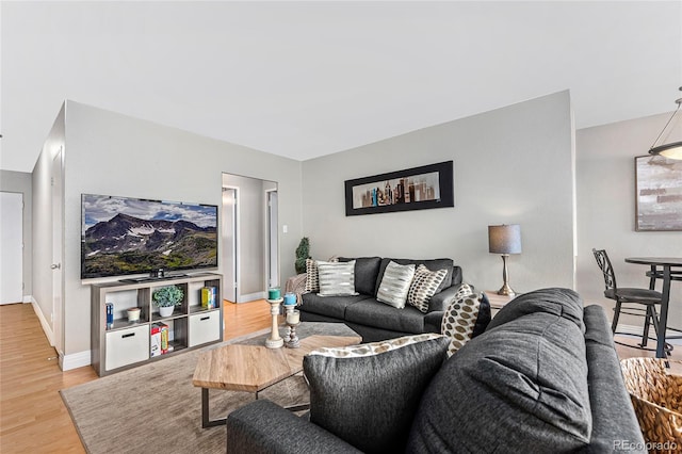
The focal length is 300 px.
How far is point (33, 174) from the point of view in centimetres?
559

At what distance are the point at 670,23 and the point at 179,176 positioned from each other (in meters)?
4.37

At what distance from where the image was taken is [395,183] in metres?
4.01

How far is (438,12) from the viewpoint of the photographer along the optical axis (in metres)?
1.81

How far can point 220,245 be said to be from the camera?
388 cm

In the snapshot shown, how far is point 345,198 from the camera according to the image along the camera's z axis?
457cm

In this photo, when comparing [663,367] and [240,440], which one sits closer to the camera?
[240,440]

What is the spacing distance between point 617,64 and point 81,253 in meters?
4.82

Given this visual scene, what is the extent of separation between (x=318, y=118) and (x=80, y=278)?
280 centimetres

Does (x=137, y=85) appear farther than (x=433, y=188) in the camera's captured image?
No

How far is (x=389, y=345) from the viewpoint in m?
0.96

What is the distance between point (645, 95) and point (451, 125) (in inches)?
68.0

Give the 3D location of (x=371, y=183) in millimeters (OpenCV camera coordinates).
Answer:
(426, -606, 4270)

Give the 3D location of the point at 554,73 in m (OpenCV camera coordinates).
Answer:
(1.77, -1.28, 2.52)

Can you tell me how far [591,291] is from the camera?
141 inches

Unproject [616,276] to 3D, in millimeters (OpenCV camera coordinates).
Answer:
(3162, 569, 3492)

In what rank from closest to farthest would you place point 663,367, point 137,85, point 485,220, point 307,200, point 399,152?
point 663,367 < point 137,85 < point 485,220 < point 399,152 < point 307,200

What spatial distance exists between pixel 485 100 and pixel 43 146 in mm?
5605

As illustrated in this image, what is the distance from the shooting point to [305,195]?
5176mm

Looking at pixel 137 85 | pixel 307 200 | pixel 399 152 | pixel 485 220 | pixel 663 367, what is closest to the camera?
pixel 663 367

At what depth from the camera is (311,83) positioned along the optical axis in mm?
2605

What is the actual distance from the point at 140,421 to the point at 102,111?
2832mm

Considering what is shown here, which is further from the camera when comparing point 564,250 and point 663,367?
point 564,250
